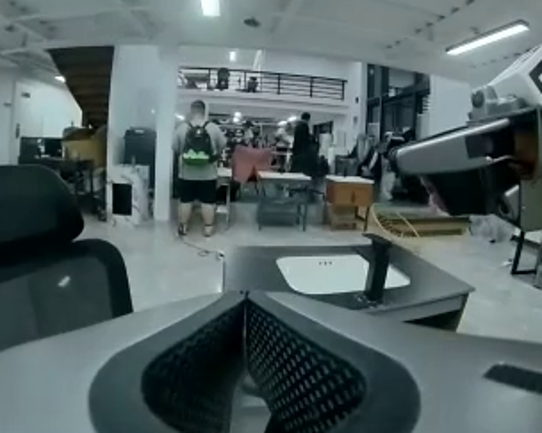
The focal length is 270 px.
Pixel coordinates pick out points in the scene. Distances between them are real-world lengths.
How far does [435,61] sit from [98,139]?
570.7 centimetres

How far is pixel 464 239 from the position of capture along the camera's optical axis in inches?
153.09

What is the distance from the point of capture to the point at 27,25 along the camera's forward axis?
7.297 ft

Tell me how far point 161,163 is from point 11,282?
3.441 meters

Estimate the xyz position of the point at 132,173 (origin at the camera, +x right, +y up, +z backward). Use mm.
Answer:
(-1780, 507, -3175)

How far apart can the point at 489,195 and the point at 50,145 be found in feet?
16.555

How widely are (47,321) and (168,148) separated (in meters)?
3.429

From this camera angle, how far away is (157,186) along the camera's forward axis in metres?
3.611

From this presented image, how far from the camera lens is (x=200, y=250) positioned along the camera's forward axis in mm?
2984

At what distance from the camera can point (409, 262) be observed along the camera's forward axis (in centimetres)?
109.0

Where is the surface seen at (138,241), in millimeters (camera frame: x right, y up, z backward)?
(-1550, -339, -2995)

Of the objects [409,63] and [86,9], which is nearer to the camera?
[86,9]

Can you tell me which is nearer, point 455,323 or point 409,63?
point 455,323

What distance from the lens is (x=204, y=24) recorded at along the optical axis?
303.6 cm

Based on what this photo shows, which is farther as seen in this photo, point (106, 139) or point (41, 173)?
point (106, 139)

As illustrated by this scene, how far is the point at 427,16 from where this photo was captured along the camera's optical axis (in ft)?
8.481

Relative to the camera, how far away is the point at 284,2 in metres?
2.522

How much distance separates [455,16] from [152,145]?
450.6 cm

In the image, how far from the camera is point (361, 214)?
4362 millimetres

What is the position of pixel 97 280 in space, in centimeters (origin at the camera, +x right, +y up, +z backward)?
(-37.7, -15.7, -53.3)

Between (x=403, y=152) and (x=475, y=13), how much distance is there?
3.800 m

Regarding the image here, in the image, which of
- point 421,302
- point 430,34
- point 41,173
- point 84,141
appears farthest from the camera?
point 84,141

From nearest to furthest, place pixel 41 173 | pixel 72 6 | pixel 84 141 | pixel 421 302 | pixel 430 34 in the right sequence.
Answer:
pixel 41 173
pixel 421 302
pixel 72 6
pixel 430 34
pixel 84 141
